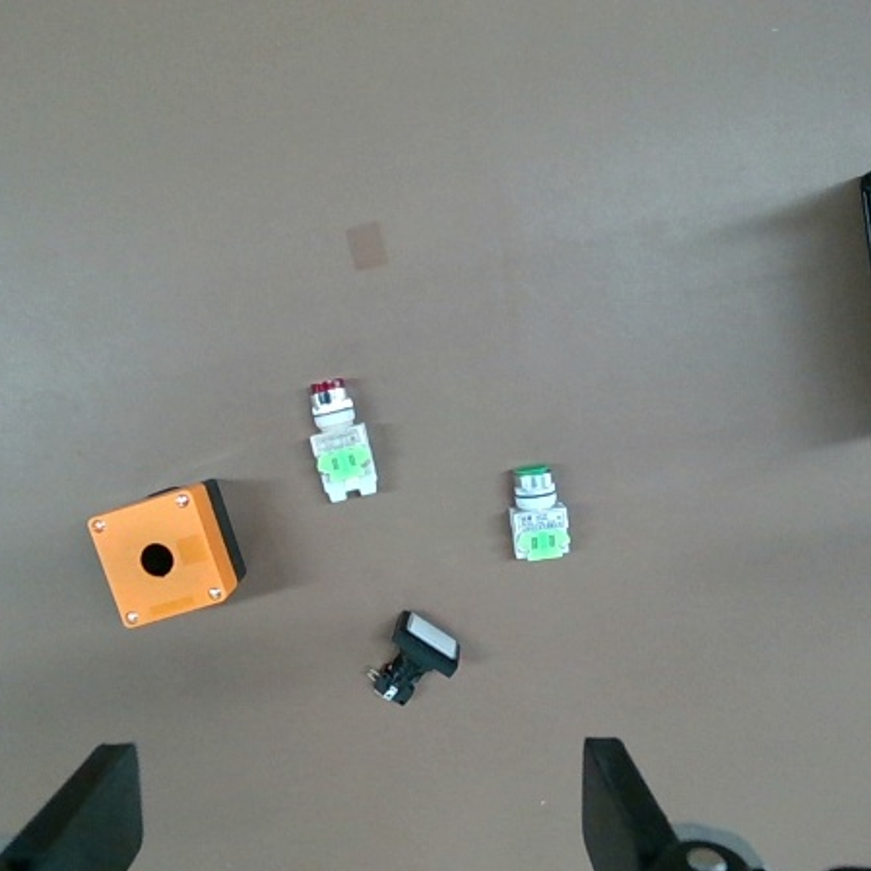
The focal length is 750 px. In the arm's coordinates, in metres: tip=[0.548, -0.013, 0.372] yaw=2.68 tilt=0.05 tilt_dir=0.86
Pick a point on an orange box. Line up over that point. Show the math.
Orange box: at (167, 551)
Where the gripper would land: (405, 489)
Gap right in the picture ≈ -0.157 m
Gap up in the picture ≈ -0.031 m
Picture right, in the arm's axes = (cos(yaw), sin(yaw)) = (cos(2.68), sin(2.68)) = (-0.895, 0.445)
Picture up, in the arm's axes = (-sin(yaw), cos(yaw)) = (-0.445, -0.895)
Move = gap right × picture right + gap up × picture up = -0.157 × (-0.895, 0.445) + (-0.031) × (-0.445, -0.895) = (0.154, -0.042) m
Target = tip + move = (0.548, -0.013) + (0.154, -0.042) = (0.702, -0.055) m
Distance to move = √(0.154² + (-0.042)²) = 0.160 m
Lined up to begin with (within 0.02 m)? 0.160 ≥ 0.02, so no
